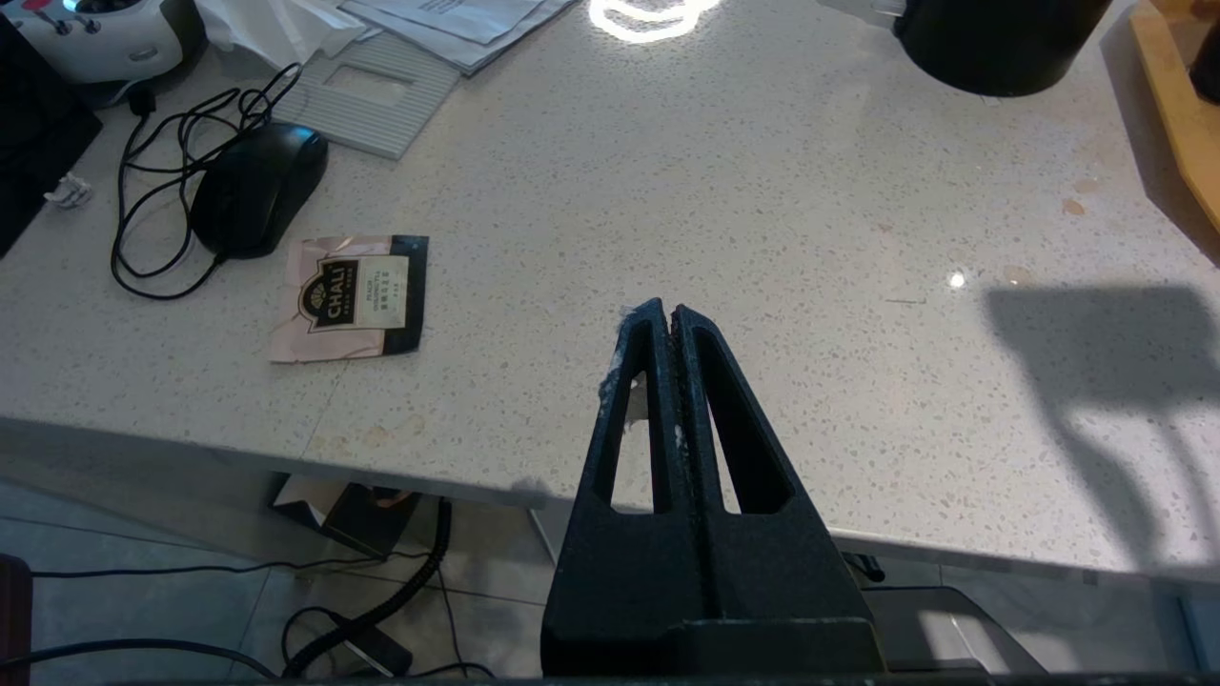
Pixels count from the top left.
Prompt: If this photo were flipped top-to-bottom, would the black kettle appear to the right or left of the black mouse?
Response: right

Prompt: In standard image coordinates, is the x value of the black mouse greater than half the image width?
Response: no

